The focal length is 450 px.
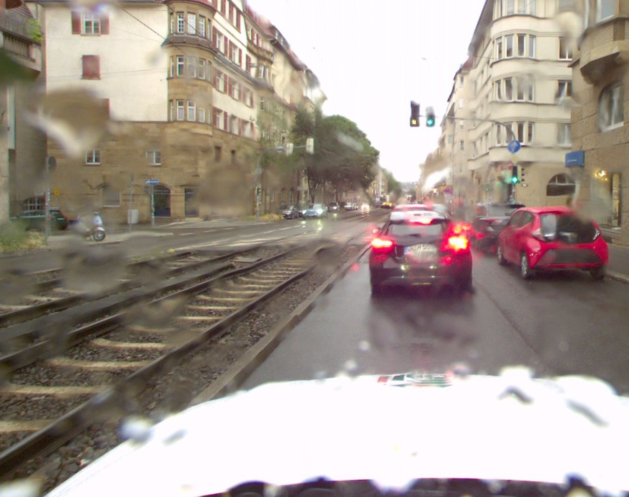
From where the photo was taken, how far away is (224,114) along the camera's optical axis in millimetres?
40825

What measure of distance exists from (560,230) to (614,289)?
1.49 m

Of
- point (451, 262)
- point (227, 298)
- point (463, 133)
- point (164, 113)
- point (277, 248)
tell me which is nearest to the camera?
point (451, 262)

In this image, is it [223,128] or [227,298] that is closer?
[227,298]

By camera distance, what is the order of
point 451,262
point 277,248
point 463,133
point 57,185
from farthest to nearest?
point 463,133
point 57,185
point 277,248
point 451,262

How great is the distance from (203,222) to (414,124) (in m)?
21.6

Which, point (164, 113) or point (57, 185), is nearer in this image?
point (164, 113)

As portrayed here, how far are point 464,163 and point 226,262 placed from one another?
151 ft

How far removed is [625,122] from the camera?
40.2 feet

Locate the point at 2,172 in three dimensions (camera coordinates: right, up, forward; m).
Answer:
(-11.99, 3.11, 20.71)

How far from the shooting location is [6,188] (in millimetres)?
20954

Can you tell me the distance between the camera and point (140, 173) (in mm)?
32537

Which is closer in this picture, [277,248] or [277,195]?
[277,248]

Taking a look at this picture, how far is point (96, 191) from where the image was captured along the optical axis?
38.4 meters

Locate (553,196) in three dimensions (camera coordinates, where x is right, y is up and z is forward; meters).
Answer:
(17.85, 3.73, 30.89)

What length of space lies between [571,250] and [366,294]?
4164 mm

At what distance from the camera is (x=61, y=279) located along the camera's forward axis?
10352mm

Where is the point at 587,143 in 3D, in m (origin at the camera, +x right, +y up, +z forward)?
(10.35, 3.89, 15.31)

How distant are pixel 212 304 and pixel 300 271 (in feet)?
8.10

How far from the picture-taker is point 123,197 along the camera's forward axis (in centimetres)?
3793

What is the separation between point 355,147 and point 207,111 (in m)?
28.6

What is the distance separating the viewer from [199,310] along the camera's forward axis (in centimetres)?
778

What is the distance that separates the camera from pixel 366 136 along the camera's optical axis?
7776cm
